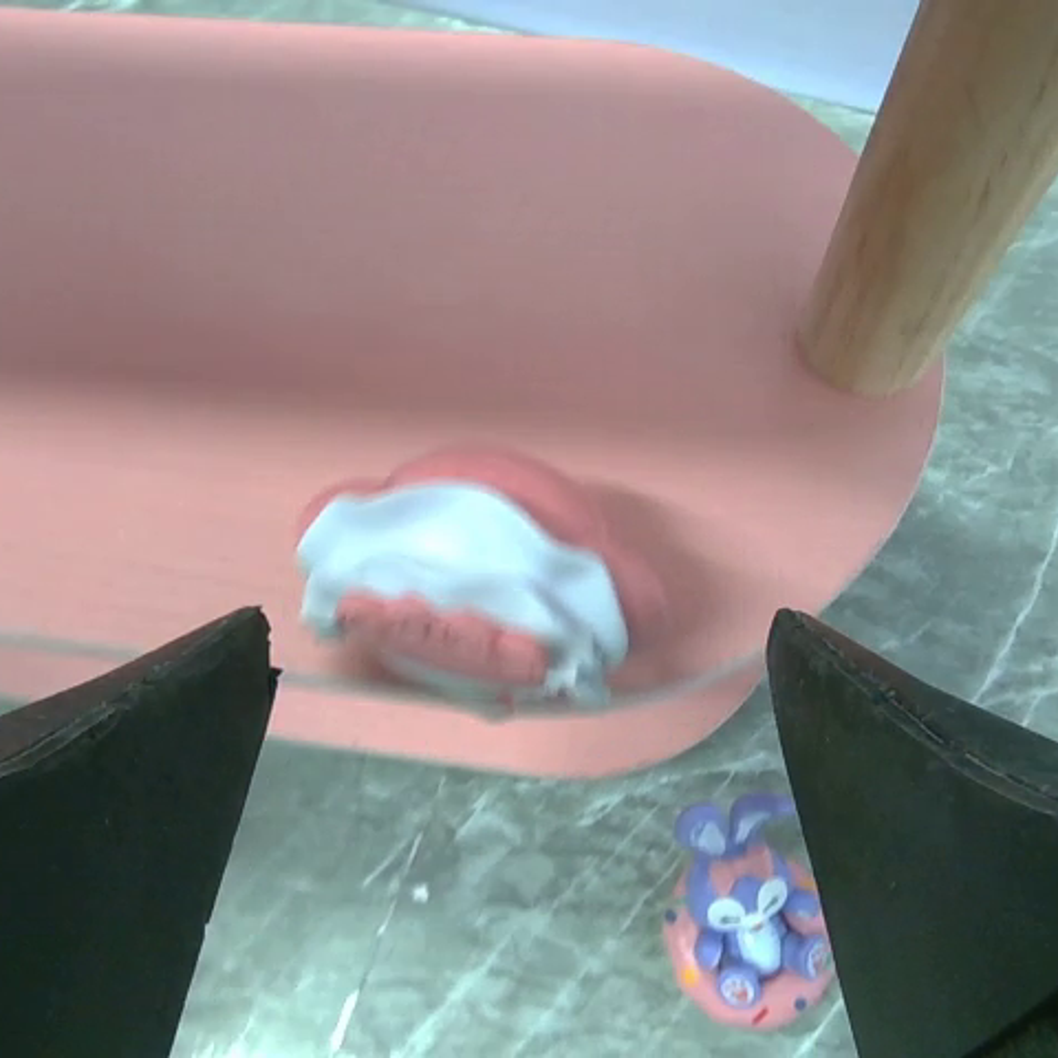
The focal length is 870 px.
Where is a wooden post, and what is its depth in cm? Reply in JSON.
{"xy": [999, 87], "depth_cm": 11.7}
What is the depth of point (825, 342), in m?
0.184
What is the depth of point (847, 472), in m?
0.182
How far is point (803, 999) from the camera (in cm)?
30.0
